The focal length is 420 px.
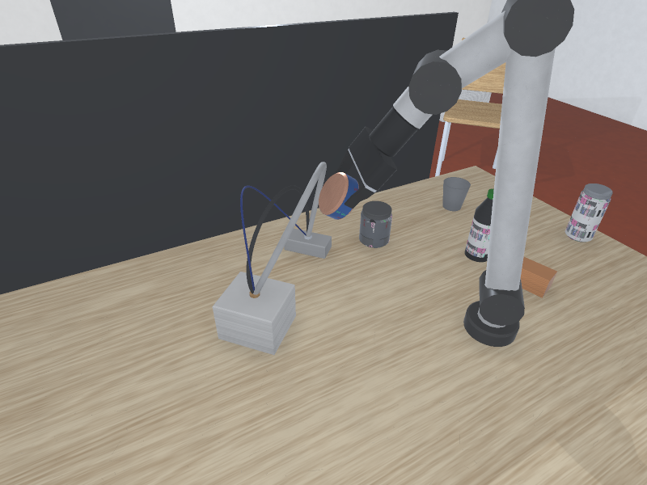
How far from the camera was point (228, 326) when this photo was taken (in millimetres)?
808

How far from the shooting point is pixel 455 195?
1211mm

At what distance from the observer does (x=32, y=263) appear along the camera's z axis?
3.806 feet

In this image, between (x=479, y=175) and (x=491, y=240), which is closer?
(x=491, y=240)

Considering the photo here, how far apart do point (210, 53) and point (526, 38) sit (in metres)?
0.820

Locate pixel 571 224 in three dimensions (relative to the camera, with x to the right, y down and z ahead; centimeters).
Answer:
(66.0, -4.8, 112.8)

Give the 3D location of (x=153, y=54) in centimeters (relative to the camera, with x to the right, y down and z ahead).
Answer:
(-41.7, -46.1, 103.8)

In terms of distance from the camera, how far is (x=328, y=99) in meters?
1.338

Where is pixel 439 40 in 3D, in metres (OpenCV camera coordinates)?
(0.390, -0.681, 1.425)

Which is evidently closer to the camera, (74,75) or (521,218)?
(521,218)

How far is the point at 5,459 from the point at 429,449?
2.133 feet

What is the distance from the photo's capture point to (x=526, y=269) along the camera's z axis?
0.953 meters

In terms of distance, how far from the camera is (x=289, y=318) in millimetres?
851

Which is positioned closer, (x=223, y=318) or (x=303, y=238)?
(x=223, y=318)

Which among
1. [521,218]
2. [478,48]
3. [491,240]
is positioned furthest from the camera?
[491,240]

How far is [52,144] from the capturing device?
103.4 centimetres

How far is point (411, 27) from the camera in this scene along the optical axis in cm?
134.8

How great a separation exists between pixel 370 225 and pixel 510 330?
1.306ft

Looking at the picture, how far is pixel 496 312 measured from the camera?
2.604 ft

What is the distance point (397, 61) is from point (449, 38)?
0.712 feet

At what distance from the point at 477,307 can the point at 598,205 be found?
471 millimetres

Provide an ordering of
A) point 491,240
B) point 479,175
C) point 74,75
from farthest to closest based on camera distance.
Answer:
point 479,175
point 74,75
point 491,240

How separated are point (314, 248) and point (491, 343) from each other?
1.486 ft
